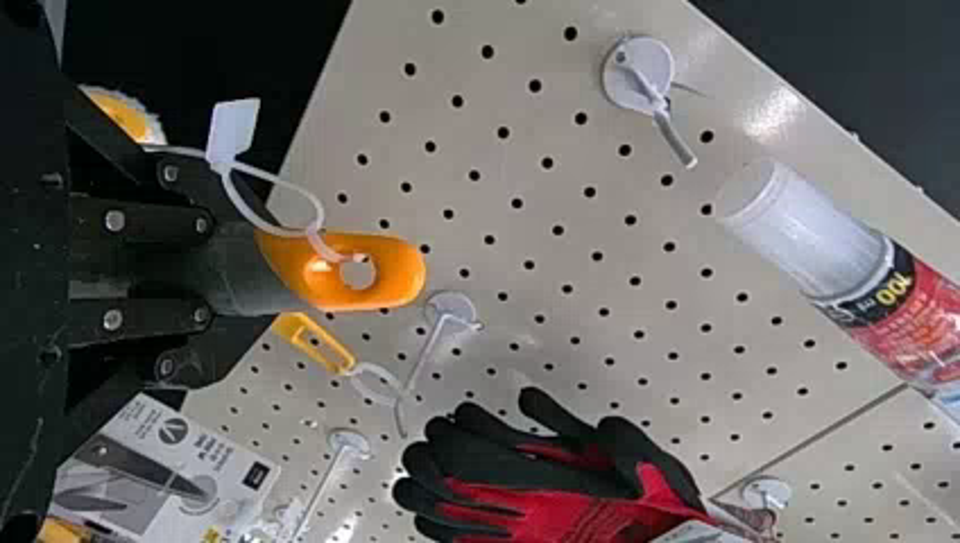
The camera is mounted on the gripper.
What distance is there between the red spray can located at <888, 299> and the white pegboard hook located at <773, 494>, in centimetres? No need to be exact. 26
